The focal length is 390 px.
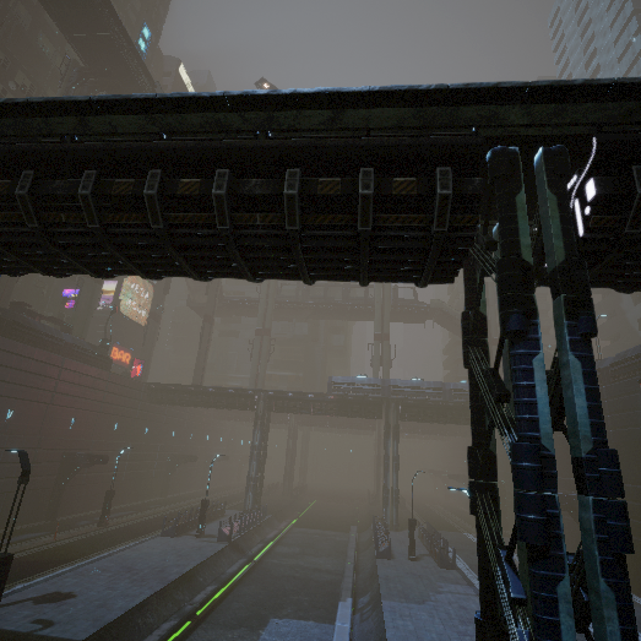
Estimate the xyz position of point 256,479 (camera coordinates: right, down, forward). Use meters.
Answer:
(-6.31, 15.76, 39.09)

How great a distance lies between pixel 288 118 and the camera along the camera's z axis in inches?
283

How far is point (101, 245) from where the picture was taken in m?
8.48

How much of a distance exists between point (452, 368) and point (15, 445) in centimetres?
6515

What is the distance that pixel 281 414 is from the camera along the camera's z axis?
60.3 metres

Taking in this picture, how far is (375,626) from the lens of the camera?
17.1 m

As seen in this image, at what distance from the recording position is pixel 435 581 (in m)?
22.3

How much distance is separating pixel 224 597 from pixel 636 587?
2331 cm

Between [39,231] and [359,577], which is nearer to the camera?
[39,231]

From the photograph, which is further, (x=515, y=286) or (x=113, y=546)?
(x=113, y=546)

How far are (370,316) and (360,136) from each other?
52387 mm

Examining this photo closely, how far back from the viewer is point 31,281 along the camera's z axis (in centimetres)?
4057

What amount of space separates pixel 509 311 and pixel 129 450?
4261cm

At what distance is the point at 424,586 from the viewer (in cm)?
2129

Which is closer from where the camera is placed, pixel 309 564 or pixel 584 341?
pixel 584 341

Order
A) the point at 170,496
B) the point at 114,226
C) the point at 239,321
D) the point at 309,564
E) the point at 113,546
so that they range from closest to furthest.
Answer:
the point at 114,226, the point at 113,546, the point at 309,564, the point at 170,496, the point at 239,321

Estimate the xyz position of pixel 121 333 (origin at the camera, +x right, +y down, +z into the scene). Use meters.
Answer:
(-27.62, 1.82, 54.59)

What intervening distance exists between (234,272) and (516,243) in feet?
19.7

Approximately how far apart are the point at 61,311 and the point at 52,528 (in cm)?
2399

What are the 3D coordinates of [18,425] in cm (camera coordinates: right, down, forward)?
(-2088, 727, 2724)

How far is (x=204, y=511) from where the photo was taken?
93.8 feet

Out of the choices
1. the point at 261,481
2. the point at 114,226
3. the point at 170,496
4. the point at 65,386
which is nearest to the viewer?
the point at 114,226

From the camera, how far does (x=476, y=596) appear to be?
66.8 ft
